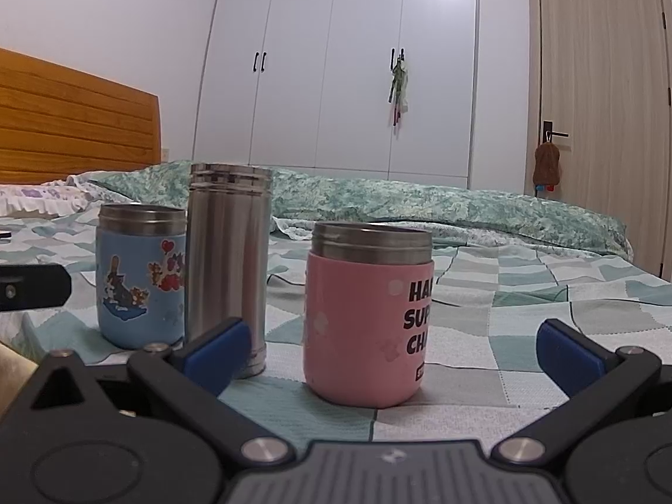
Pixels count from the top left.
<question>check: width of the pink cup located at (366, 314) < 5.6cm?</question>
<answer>no</answer>
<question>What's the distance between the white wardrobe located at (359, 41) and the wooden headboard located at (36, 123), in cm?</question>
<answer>178.5</answer>
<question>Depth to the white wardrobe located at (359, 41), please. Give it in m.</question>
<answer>2.398</answer>
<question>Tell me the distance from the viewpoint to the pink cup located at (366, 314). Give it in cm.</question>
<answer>24.8</answer>
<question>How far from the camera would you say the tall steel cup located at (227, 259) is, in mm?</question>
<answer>276</answer>
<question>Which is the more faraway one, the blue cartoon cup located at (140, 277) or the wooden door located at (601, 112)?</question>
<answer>wooden door</answer>
